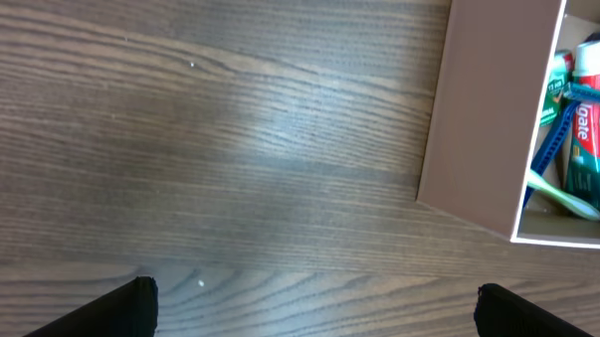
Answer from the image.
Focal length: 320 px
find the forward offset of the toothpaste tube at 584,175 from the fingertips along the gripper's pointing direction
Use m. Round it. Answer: 0.19 m
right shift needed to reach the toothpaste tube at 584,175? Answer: yep
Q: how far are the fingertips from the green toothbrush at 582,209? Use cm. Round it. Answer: 31 cm
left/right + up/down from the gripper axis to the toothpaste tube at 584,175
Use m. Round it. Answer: right 0.24 m and down 0.05 m
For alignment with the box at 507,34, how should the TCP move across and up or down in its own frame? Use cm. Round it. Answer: right 12 cm and up 7 cm
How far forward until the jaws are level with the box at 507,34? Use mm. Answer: 148 mm
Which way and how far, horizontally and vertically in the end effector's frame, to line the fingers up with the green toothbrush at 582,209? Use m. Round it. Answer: right 0.24 m and down 0.08 m
